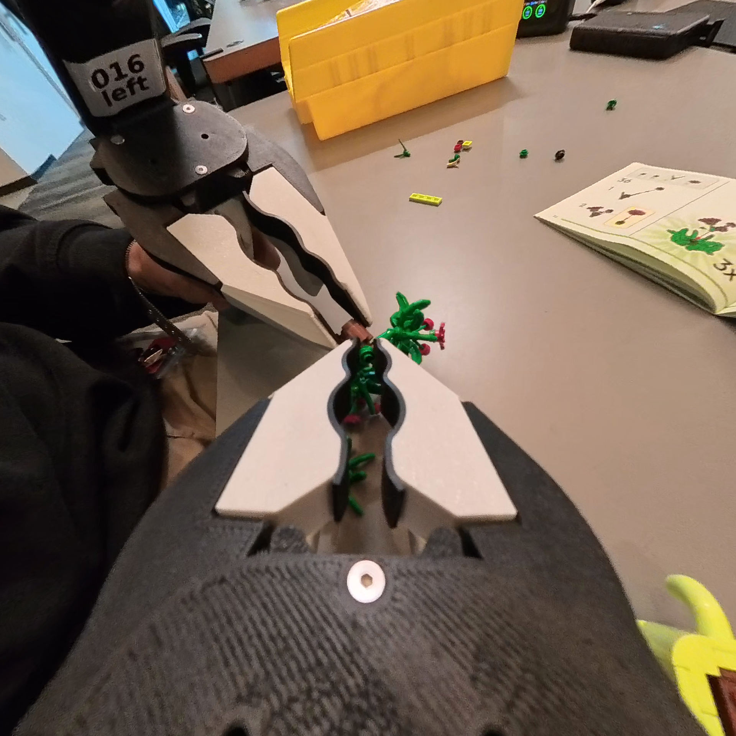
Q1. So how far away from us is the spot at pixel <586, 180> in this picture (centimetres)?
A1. Looks like 26.6 centimetres.

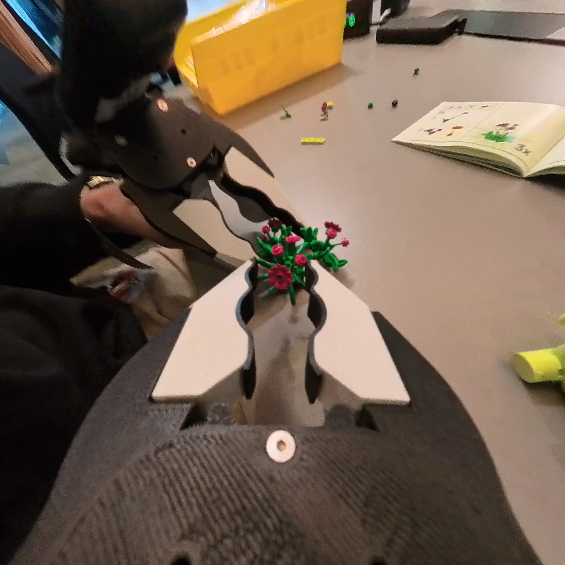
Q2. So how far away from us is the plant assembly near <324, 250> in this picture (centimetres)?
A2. Looks like 18.1 centimetres.

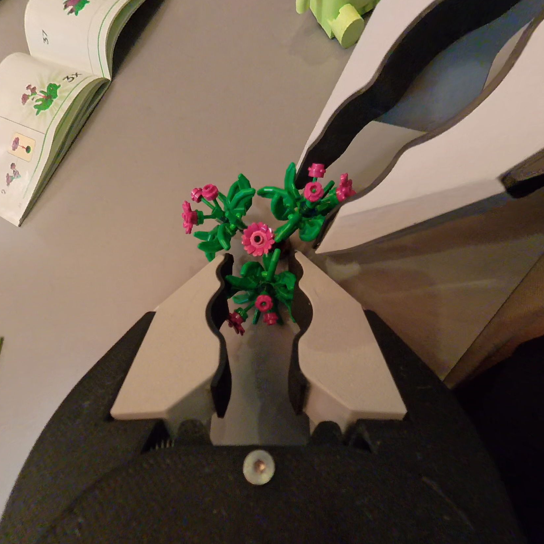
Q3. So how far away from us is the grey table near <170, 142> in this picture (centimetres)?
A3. Looks like 19.3 centimetres.

